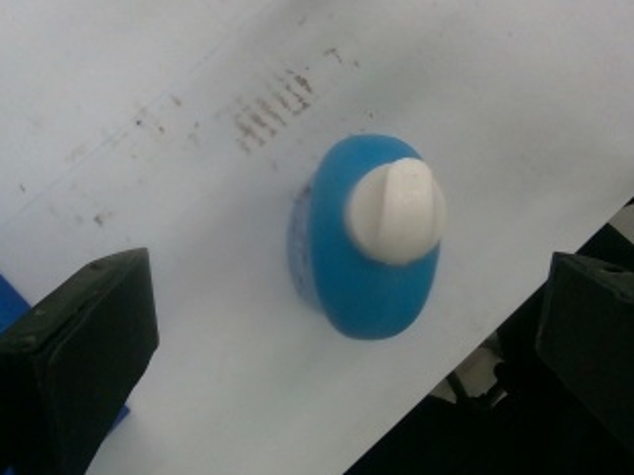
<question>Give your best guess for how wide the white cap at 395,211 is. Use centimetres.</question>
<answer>Approximately 3.2cm</answer>
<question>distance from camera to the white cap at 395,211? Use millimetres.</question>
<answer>Approximately 137mm</answer>
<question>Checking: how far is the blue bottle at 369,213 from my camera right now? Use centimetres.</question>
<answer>Approximately 14.1cm</answer>
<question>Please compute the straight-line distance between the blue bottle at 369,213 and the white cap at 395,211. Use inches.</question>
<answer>Approximately 0.3in</answer>
